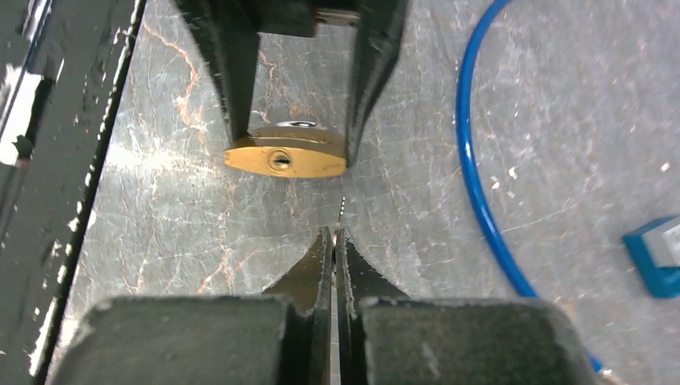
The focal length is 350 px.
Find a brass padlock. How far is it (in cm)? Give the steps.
Location: (291, 148)
Edge pixels: (228, 149), (344, 149)
Size in the image = 344 - 228 = 116 px
Real size ~ 6.4 cm
Depth = focal length * real size / size in the image = 350 * 6.4 / 116 = 19.3 cm
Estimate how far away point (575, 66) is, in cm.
39.0
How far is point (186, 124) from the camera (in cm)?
27.4
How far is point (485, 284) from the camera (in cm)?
30.2
